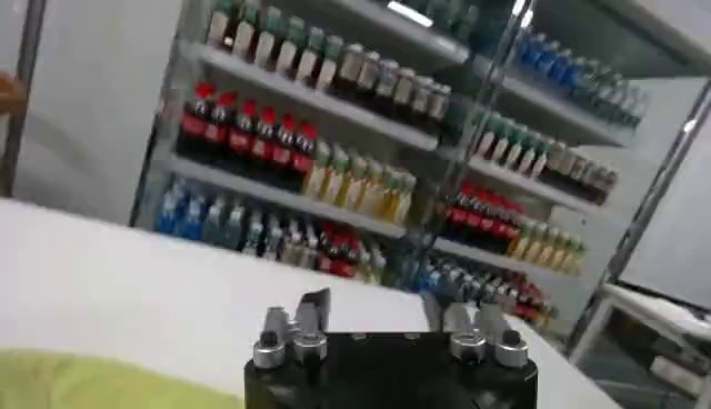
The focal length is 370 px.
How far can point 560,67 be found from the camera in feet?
4.936

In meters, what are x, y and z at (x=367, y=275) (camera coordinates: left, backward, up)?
(-0.042, -1.484, -0.267)

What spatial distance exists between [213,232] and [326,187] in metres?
0.421

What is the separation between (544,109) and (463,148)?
0.515 m

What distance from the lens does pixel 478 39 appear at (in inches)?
53.19

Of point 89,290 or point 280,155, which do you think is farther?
point 280,155

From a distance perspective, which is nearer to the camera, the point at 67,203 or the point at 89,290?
the point at 89,290

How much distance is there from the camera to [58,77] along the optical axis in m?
1.522

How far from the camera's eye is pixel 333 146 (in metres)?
1.431

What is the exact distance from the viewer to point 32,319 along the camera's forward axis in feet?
1.014

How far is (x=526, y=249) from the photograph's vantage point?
169.8cm

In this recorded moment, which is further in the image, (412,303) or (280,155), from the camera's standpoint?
(280,155)

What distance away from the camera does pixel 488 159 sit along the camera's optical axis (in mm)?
1524

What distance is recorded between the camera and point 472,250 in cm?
154.8

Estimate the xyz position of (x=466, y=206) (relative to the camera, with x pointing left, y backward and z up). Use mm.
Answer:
(-458, -1537, 12)

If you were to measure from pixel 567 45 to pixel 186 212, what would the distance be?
1690 millimetres

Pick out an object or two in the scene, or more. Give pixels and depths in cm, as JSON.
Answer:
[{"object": "shirt", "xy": [66, 383], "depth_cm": 26.0}]

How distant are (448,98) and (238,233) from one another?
0.922 m
